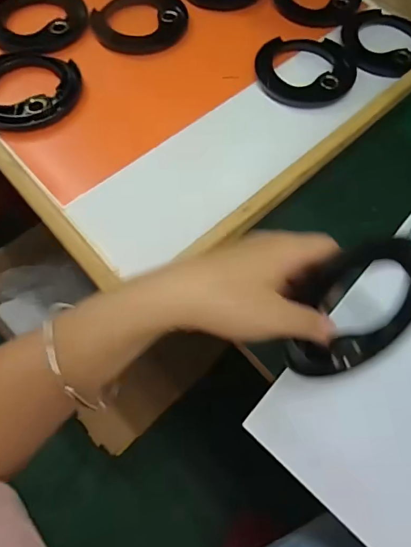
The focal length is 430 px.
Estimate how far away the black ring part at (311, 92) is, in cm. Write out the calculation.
Edges: (254, 72), (356, 72)
Physical size ≈ 13.6 cm
Size in the image = 356 − 254 = 102 px
Distance from the camera = focal length × physical size / size in the image = 430 × 13.6 / 102 = 57.3 cm
